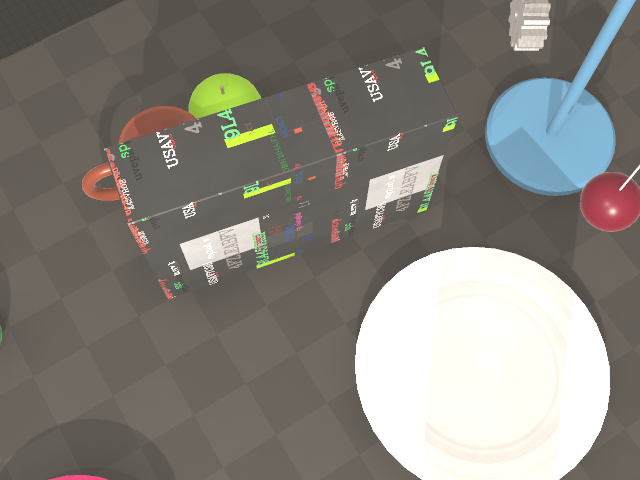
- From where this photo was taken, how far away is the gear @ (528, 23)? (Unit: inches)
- 19.4 in
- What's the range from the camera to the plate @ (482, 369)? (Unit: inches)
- 25.4 in
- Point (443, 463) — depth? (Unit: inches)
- 24.1 in
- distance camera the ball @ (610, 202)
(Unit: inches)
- 21.9 in
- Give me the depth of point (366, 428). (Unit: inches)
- 24.9 in
